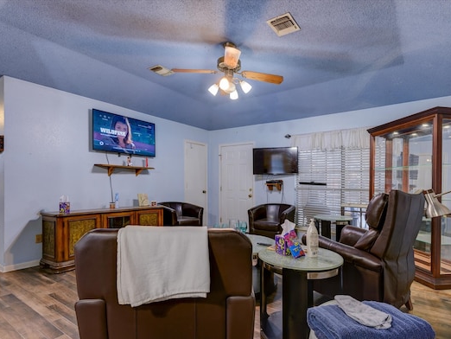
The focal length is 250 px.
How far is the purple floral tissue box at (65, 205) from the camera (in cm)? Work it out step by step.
Edge pixels: (64, 195), (64, 214)
Physical span ≈ 25.7 cm
Span in the image = 214 − 195 = 19 px
Distance = focal length × physical span ÷ span in the image = 250 × 25.7 ÷ 19 = 338.2 cm
